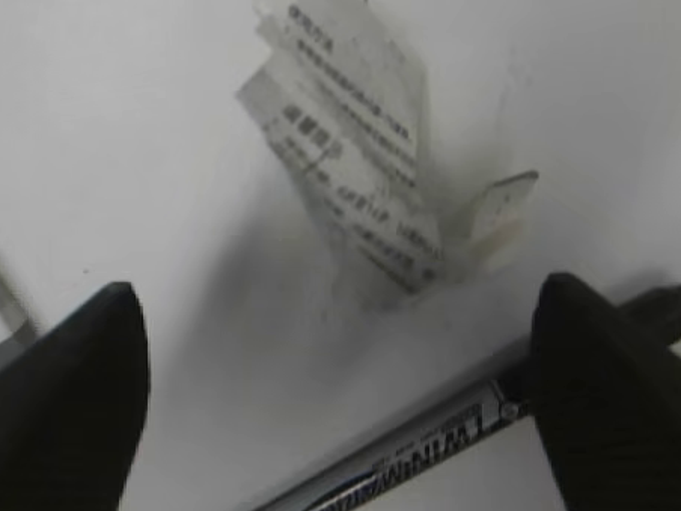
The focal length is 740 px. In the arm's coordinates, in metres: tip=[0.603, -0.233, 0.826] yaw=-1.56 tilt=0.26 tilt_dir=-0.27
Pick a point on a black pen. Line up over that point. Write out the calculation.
Black pen: at (487, 406)
Where the gripper would land: (325, 258)
Offset right in the image ≈ 0.037 m
Offset up in the image ≈ -0.032 m
Image right, in the arm's axes = (cos(yaw), sin(yaw)) = (cos(-1.56), sin(-1.56)) = (0.011, -1.000)
Image up, in the arm's axes = (-sin(yaw), cos(yaw)) = (1.000, 0.011)
Move = offset right · image right + offset up · image up = 0.037 · (0.011, -1.000) + (-0.032) · (1.000, 0.011) = (-0.032, -0.037) m
Goal = tip + move = (0.603, -0.233) + (-0.032, -0.037) = (0.571, -0.270) m
Length of the move = √((-0.032)² + (-0.037)²) = 0.049 m
Lined up before the move (within 0.02 m)? 0.049 ≥ 0.02, so no
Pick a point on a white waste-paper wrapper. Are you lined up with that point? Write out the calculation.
White waste-paper wrapper: at (342, 151)
Where the gripper would land: (325, 258)
Offset right in the image ≈ 0.000 m
Offset up in the image ≈ 0.030 m
Image right, in the arm's axes = (cos(yaw), sin(yaw)) = (cos(-1.56), sin(-1.56)) = (0.011, -1.000)
Image up, in the arm's axes = (-sin(yaw), cos(yaw)) = (1.000, 0.011)
Move = offset right · image right + offset up · image up = 0.000 · (0.011, -1.000) + 0.030 · (1.000, 0.011) = (0.030, 0.000) m
Goal = tip + move = (0.603, -0.233) + (0.030, 0.000) = (0.633, -0.233) m
Length of the move = √(0.030² + 0.000²) = 0.030 m
Lined up (within 0.02 m)? 0.030 ≥ 0.02, so no
